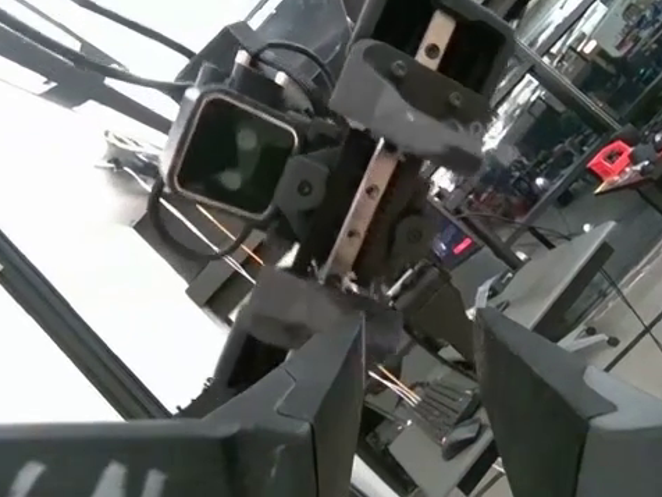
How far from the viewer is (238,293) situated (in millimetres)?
3748

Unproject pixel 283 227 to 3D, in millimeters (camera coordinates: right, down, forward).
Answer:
(-20, -9, 198)

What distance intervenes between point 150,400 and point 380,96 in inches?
22.27

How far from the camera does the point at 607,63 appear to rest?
10.833 ft

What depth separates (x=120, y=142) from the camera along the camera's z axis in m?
2.885

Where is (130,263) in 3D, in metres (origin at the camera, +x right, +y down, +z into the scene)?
(-1.525, 0.116, 3.637)

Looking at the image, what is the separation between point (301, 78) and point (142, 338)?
3.396m

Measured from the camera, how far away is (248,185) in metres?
0.202

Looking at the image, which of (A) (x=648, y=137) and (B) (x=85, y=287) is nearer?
(A) (x=648, y=137)

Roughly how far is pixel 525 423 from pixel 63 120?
10.649ft

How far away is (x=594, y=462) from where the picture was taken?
0.053m

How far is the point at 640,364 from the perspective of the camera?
227.4 cm

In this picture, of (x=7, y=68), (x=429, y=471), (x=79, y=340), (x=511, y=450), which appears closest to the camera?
(x=511, y=450)

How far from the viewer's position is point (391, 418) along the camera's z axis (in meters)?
3.407

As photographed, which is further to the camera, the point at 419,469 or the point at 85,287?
the point at 85,287

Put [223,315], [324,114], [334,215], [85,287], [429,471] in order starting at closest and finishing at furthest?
[334,215], [324,114], [429,471], [85,287], [223,315]

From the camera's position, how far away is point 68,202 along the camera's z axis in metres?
3.046

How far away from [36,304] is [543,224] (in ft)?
11.181

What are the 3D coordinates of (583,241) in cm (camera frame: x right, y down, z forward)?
(65.6, -1.9, 110.1)

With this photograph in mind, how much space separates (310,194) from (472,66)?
0.083 metres

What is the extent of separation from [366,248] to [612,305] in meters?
3.537

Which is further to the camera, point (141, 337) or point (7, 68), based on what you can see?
point (141, 337)

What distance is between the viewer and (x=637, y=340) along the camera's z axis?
2.469 metres
